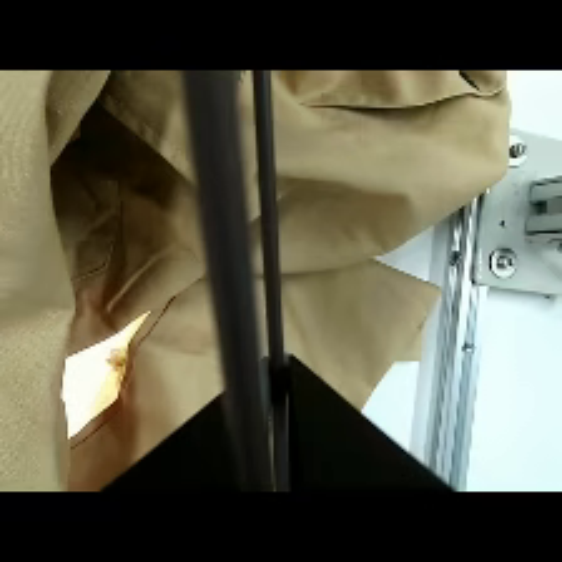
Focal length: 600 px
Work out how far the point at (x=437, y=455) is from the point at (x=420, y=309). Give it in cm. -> About 8.8 cm apart.
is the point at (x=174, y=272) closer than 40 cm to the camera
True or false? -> True.
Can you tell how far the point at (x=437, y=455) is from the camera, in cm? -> Depth: 35.7 cm.
